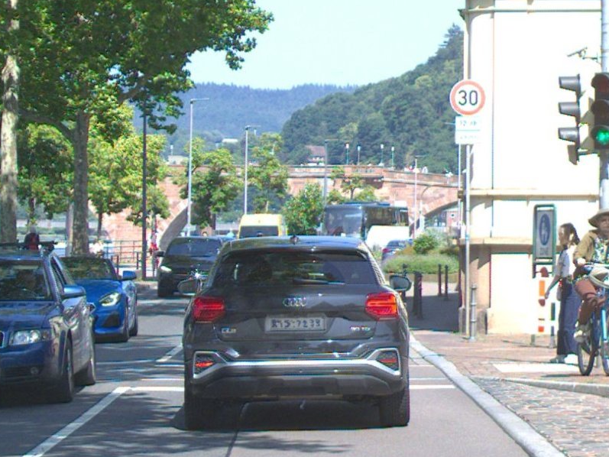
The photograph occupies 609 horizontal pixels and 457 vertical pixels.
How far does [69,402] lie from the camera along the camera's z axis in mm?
24137

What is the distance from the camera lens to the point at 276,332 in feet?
62.8

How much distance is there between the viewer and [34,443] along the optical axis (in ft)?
63.7

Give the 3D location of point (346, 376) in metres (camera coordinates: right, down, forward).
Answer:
(0.32, 1.10, 19.56)

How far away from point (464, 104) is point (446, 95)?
0.32 m

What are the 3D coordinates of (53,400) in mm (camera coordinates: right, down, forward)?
(-2344, 1602, 24479)

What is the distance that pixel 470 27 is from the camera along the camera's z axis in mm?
42540

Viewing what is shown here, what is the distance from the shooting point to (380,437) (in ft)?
64.5

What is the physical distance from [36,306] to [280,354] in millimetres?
5371

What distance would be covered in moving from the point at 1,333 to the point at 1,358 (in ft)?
0.81

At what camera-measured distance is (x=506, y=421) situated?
68.6 ft

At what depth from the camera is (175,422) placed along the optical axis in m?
21.1

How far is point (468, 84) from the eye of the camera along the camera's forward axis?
4264cm

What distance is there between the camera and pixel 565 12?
141 ft

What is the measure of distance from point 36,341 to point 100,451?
5708 millimetres

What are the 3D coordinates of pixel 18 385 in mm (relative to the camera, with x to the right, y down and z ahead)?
(-2618, 1433, 24016)
